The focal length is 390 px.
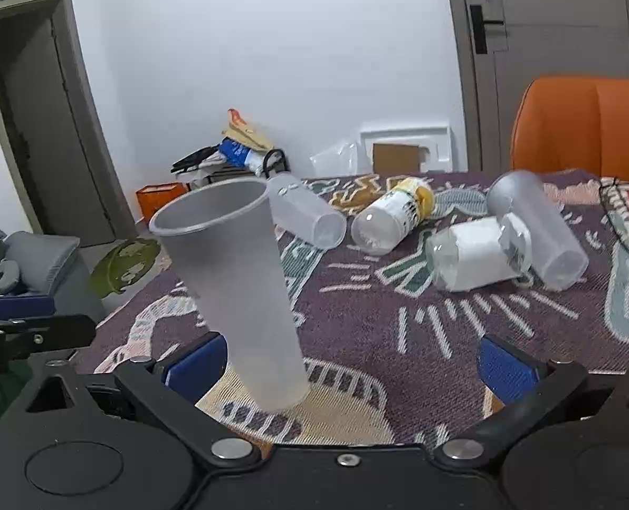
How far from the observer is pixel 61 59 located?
2153 millimetres

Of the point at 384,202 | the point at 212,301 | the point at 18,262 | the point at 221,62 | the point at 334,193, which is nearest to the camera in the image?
the point at 212,301

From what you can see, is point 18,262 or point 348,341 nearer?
point 348,341

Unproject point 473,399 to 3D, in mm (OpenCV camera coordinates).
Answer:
(122, 115, 276)

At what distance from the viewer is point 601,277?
343 mm

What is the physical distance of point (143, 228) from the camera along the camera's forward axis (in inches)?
109.24

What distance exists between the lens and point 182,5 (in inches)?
72.29

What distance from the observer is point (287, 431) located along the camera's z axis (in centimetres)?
29.6

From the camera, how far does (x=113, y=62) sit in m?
2.186

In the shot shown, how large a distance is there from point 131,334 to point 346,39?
171.0cm

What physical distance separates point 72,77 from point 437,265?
114.08 inches

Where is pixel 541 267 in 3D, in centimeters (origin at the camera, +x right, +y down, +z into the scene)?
(22.6, 1.4, 34.8)

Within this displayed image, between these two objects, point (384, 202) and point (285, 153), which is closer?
point (384, 202)

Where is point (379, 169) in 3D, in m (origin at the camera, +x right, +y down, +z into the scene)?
(0.319, -0.424, 1.897)

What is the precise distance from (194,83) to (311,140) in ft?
2.658

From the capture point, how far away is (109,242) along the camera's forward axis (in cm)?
285.0

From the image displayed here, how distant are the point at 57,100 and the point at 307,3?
2012 mm

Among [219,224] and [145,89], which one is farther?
[145,89]

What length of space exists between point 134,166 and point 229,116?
976 millimetres

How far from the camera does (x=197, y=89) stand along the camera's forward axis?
2108 mm

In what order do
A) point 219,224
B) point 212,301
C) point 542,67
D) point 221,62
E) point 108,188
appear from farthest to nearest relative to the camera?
point 108,188
point 221,62
point 542,67
point 212,301
point 219,224

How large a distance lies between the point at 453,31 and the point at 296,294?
1.581m

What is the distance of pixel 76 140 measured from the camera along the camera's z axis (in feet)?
8.069
